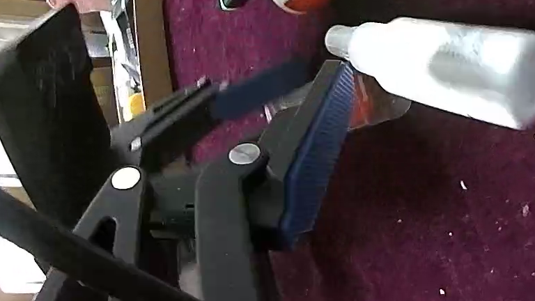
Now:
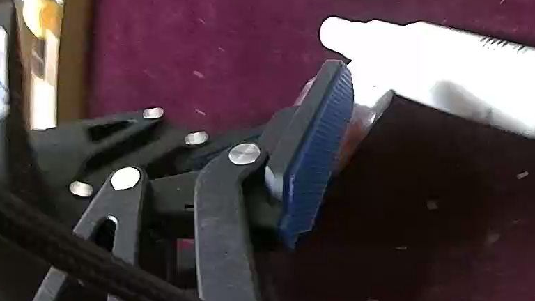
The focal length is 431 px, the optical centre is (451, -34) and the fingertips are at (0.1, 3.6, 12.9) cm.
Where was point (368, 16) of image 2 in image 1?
[362, 18]
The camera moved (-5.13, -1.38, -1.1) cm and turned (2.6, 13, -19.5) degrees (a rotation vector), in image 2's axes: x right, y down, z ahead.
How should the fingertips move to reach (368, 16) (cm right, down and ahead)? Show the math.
Same point in image 1: (362, 18)
Lens distortion: small
With the camera's turn undone = (362, 18) rotated by (-2.6, -13, 19.5) degrees = (237, -10)
Disparity in x = 237 − 368 = -131 px
Pixels from centre = 237 − 451 = -214 px
Depth = (focal length × move right − pixels from centre × move ahead) / disparity = (431 × (-5.13) − (-214) × (-1.1)) / (-131) = (-2211.03 − 235.4) / (-131) = -2446.43 / (-131) = 18.7 cm
Right of the camera = (x − centre x) × depth / focal length = (368 − 451) × 18.7 / 431 = -3.6 cm
Down from the camera = (y − centre y) × depth / focal length = (16 − (-34)) × 18.7 / 431 = 2.2 cm
From the fingertips = (right, down, depth) − fingertips = (-3.6, 2.2, 18.7) − (0.1, 3.6, 12.9) = (-3.7, -1.4, 5.8) cm
Between the fingers? no
